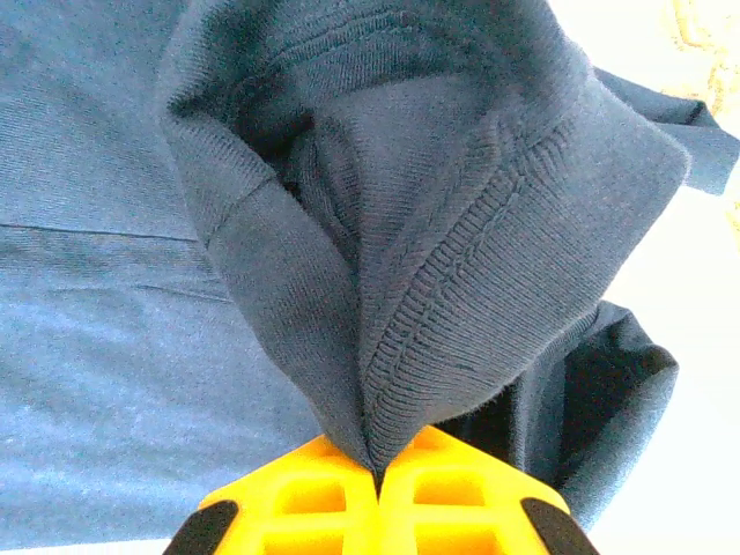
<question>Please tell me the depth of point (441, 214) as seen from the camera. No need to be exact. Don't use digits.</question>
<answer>Seventy millimetres.</answer>
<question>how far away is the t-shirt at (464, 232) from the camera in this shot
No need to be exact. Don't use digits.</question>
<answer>Sixty-seven millimetres.</answer>
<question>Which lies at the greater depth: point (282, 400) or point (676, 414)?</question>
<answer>Point (676, 414).</answer>
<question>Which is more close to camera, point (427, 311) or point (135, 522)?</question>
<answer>Point (427, 311).</answer>
